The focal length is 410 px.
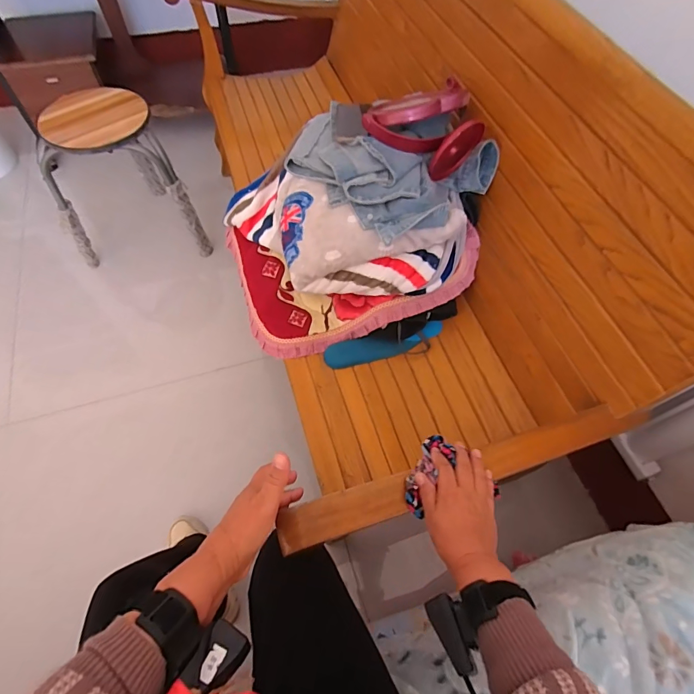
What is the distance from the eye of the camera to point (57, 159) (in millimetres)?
1503

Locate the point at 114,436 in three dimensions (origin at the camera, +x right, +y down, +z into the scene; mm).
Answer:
(-659, 252, 1160)

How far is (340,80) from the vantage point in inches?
49.95

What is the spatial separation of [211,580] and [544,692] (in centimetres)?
28.6

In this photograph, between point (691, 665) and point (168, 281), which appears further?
point (168, 281)

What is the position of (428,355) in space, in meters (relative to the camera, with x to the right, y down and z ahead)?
(0.177, 0.018, 0.881)

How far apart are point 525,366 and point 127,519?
3.884ft

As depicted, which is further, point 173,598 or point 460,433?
point 460,433

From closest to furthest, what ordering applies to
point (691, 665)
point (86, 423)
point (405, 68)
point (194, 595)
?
point (194, 595) < point (691, 665) < point (405, 68) < point (86, 423)

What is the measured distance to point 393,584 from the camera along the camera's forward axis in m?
1.464

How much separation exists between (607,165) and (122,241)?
1699 millimetres

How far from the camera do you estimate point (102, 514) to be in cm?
122.3

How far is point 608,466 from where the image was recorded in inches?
40.51

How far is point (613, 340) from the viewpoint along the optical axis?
2.030 ft

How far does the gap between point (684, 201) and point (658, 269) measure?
0.087m

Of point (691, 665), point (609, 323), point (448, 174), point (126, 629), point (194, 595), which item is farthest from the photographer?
point (448, 174)

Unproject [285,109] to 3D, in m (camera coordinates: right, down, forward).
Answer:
(-0.190, -0.735, 1.267)

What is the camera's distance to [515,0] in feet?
2.295

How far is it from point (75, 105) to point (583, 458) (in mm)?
1639

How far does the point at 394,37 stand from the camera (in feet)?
3.395

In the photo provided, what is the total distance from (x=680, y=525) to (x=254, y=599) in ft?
1.992

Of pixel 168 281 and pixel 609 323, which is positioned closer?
pixel 609 323

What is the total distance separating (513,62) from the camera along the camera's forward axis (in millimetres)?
720
